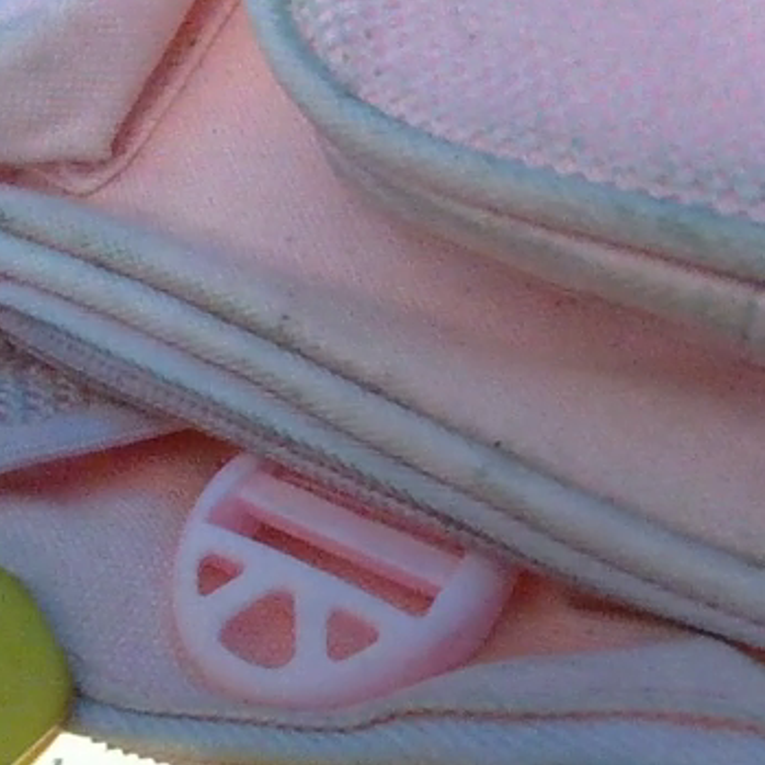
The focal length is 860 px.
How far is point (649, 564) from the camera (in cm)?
7.5
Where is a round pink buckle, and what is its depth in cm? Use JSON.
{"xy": [327, 599], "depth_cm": 7.5}
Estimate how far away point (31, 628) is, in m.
0.072
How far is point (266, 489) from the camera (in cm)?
7.9
